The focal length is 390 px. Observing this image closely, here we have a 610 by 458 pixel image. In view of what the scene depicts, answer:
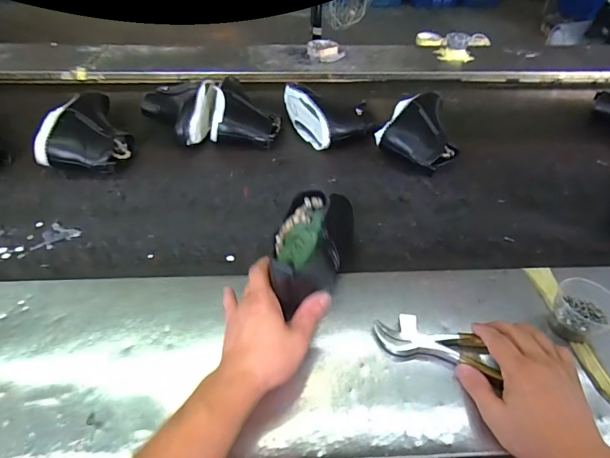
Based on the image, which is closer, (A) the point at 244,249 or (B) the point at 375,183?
(A) the point at 244,249

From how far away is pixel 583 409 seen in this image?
362 millimetres

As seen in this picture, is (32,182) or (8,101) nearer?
(32,182)

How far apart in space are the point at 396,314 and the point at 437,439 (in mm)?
134

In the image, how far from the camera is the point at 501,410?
36.4cm

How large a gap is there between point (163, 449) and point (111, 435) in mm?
118

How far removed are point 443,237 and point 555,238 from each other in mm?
183

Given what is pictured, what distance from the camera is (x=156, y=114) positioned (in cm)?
84.8

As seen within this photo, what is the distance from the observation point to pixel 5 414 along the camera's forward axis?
15.43 inches

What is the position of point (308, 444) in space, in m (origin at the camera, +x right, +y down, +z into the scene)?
(0.004, 0.202, 0.370)

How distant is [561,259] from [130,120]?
3.204 ft

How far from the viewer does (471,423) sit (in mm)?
382

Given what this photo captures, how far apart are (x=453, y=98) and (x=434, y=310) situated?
0.720 metres

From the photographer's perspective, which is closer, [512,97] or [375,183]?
[375,183]

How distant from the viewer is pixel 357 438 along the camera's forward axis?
37.5 cm

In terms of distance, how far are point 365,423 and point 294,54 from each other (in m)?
0.990

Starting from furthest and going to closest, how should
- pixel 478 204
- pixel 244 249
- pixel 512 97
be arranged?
pixel 512 97 → pixel 478 204 → pixel 244 249

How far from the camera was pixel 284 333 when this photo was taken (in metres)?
0.381

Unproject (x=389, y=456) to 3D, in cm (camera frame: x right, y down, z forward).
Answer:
(7.8, 20.9, 36.3)

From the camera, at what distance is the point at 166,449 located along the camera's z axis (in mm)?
294

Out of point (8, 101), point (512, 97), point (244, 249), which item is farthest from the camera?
point (512, 97)

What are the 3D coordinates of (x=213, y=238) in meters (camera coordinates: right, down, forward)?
(-0.144, 0.016, 0.621)

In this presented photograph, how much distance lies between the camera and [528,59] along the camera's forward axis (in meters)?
1.120
